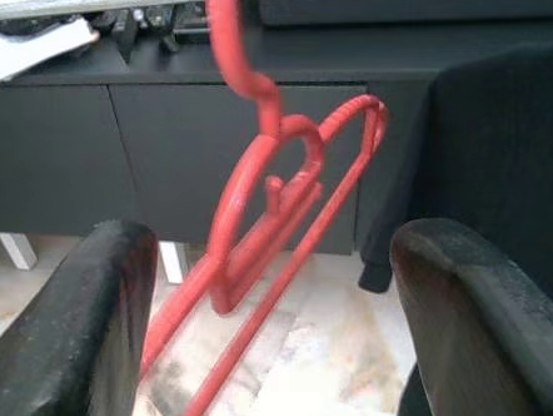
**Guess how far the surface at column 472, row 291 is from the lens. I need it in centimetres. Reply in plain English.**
The surface at column 472, row 291 sits 7.3 cm from the camera.

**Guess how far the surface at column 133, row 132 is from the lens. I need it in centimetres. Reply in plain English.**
The surface at column 133, row 132 sits 75.5 cm from the camera.

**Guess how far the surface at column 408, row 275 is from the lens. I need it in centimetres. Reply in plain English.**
The surface at column 408, row 275 sits 9.8 cm from the camera.

